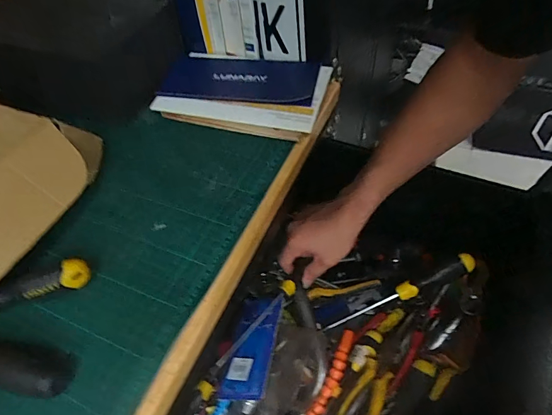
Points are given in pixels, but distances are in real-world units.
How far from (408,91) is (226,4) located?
38.75 inches

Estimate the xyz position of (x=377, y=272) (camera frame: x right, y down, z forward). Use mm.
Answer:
(168, 109, 629)

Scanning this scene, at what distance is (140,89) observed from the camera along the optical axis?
579 mm

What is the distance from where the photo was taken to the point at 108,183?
426 millimetres

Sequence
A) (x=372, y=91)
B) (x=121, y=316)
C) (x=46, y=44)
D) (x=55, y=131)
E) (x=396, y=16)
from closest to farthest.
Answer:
(x=121, y=316) < (x=55, y=131) < (x=46, y=44) < (x=396, y=16) < (x=372, y=91)

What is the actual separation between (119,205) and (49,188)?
0.229ft

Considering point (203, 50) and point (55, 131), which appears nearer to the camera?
point (55, 131)

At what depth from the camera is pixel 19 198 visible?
1.132 ft

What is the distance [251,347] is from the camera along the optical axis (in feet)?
1.776

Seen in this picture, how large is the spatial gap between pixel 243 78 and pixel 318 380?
422 millimetres

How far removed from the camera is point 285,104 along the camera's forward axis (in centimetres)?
47.5

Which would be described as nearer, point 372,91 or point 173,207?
point 173,207

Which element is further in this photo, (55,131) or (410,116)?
(410,116)

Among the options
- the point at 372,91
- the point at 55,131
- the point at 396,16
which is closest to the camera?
the point at 55,131

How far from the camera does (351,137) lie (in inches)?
55.05

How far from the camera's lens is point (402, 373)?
1.622ft

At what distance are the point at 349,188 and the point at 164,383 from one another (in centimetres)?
33.3

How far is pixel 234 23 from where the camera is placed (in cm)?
52.3

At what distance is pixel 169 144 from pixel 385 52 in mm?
990

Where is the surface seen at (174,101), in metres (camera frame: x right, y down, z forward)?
(-0.135, -0.137, 0.491)

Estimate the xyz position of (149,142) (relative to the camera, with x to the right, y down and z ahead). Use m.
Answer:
(-0.160, -0.080, 0.465)

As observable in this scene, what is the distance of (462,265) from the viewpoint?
0.539 metres

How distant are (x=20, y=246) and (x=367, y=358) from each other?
1.408 ft
